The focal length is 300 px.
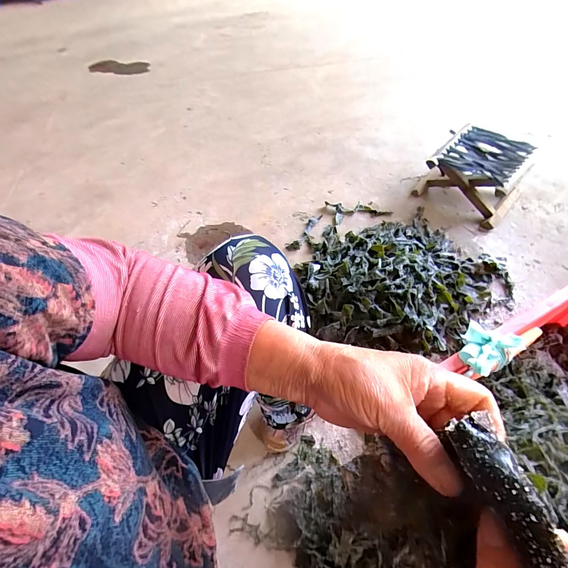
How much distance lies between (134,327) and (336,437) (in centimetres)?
48.6

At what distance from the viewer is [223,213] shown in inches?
38.22

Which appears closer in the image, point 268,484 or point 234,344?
point 234,344

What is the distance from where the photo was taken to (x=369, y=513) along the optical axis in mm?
483

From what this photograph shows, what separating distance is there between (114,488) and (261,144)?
46.22 inches

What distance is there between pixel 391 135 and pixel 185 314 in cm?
119.8

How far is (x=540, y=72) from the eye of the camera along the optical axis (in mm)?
1270

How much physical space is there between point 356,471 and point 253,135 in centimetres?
115.7

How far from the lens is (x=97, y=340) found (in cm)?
23.3

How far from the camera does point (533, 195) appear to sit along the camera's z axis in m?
0.954

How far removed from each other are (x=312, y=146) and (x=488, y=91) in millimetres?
877

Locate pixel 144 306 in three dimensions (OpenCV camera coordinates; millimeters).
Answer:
(-110, 18, 236)

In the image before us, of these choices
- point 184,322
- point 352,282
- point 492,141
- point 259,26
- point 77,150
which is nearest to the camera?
point 184,322

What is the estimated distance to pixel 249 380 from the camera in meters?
0.231

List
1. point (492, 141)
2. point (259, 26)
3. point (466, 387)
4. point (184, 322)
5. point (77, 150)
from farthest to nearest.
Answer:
point (259, 26), point (77, 150), point (492, 141), point (184, 322), point (466, 387)

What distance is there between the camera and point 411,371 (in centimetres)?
19.3

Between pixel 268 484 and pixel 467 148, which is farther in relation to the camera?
pixel 467 148

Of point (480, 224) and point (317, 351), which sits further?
point (480, 224)

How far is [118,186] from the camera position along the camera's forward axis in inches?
43.07

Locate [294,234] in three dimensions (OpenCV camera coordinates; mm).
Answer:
(30, -148, 899)

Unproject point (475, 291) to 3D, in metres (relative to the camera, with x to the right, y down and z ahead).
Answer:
(0.457, 0.017, 0.716)

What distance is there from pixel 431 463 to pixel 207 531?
0.687 feet

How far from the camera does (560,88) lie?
49.94 inches
